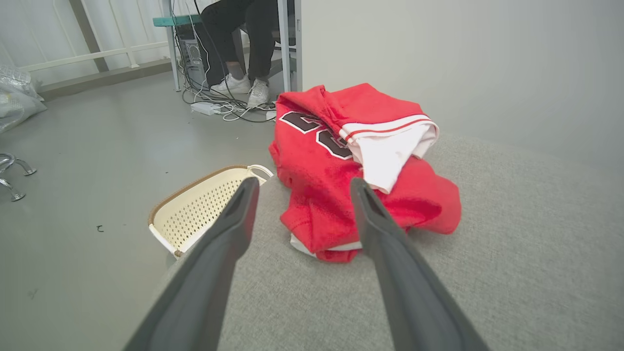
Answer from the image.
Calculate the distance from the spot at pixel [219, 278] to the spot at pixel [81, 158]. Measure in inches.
about 61.1 inches
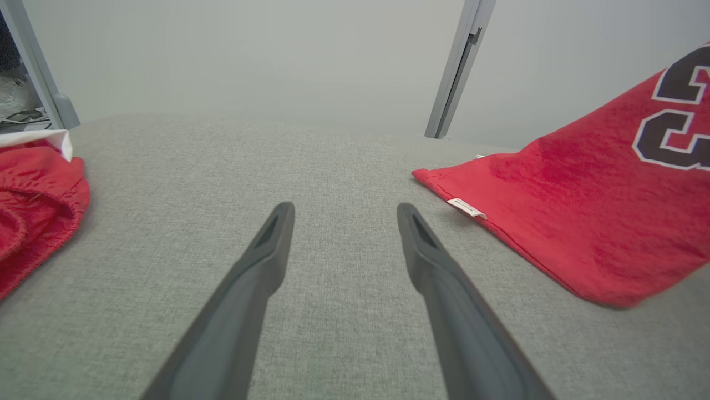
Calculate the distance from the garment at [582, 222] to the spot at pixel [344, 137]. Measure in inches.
about 10.6 inches
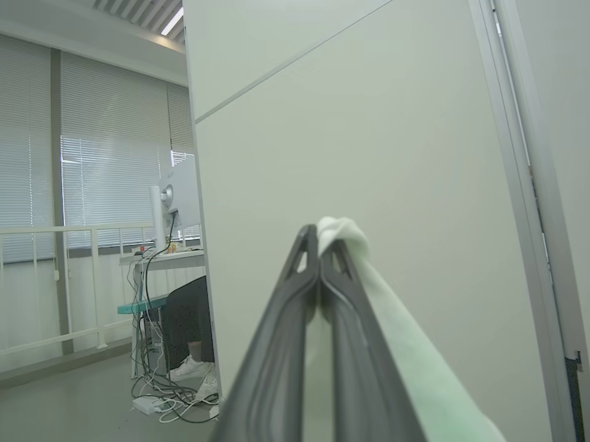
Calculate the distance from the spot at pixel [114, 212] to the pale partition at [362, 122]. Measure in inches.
about 114.1 inches
